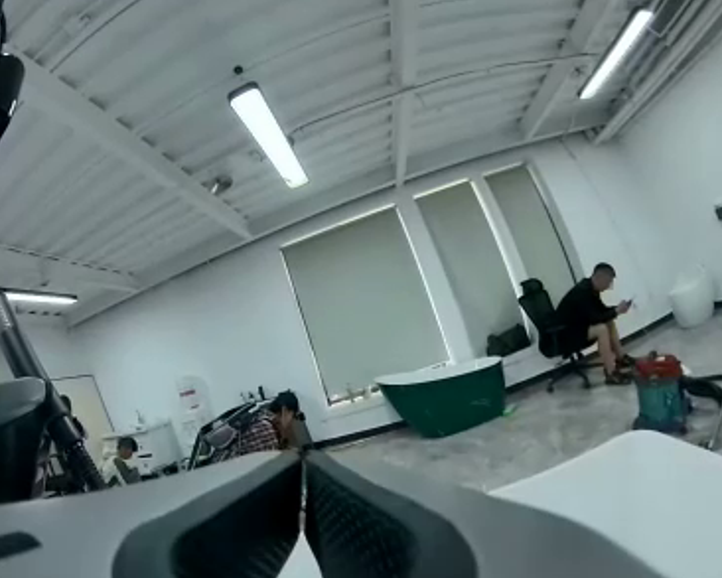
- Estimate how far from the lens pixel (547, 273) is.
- 3.46 meters
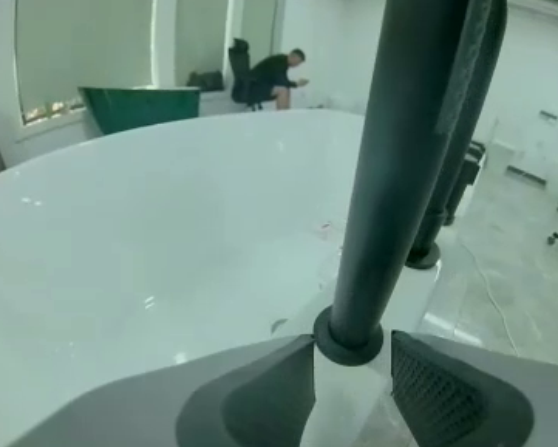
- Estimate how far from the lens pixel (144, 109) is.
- 2.08 meters
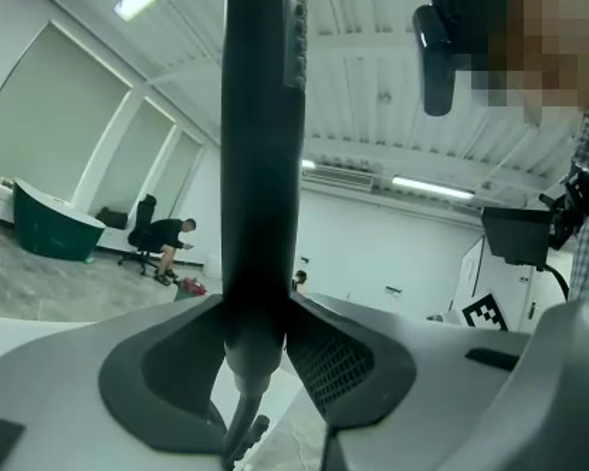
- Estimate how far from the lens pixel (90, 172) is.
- 2.07 meters
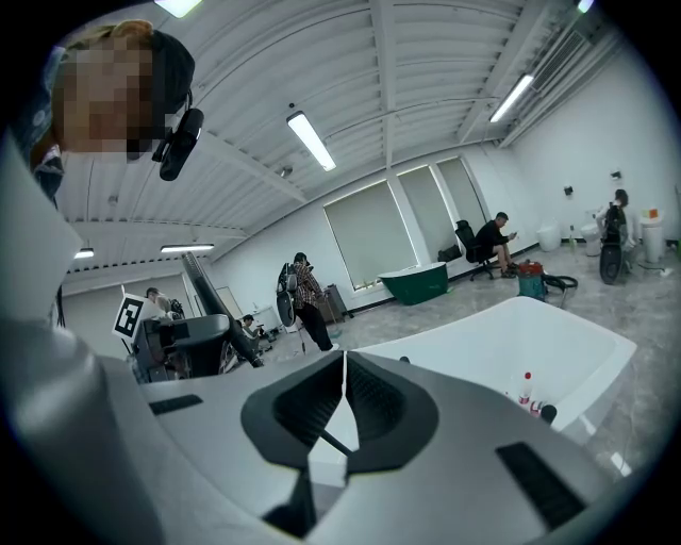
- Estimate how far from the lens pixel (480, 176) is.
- 2.52 meters
